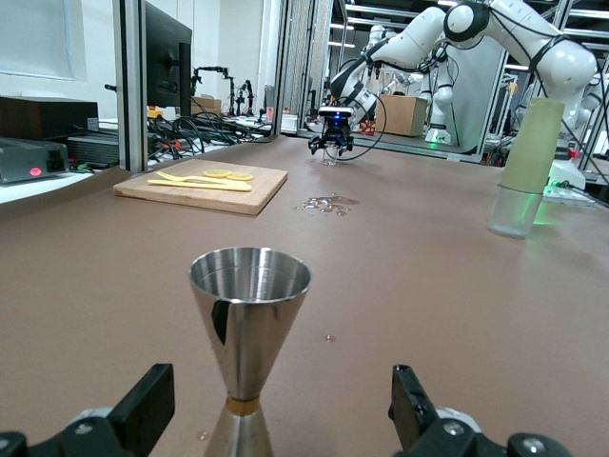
Am I, at my fingertips, closer than 20 mm to the jigger at (x=250, y=289)?
a) Yes b) No
b) No
